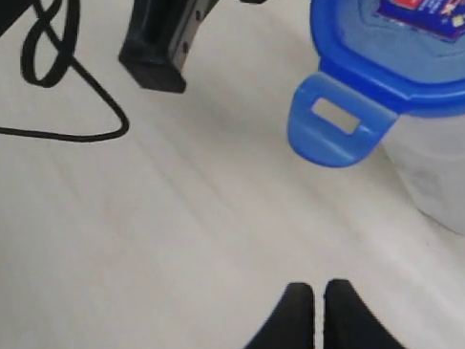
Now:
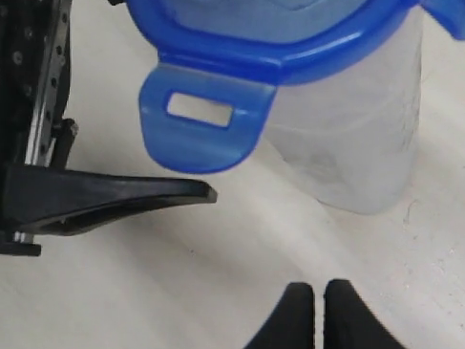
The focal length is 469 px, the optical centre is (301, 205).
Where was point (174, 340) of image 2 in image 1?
hidden
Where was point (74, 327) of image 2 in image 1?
[193, 322]
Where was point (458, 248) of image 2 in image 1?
out of view
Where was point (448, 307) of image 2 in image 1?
out of view
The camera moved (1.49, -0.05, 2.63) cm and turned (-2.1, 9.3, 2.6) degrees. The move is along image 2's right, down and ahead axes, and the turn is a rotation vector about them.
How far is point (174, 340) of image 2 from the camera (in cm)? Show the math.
In image 1: hidden, so can't triangulate
Estimated depth ≈ 28.4 cm
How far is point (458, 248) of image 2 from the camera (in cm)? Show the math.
In image 1: out of view, so can't triangulate
Estimated depth ≈ 25.6 cm
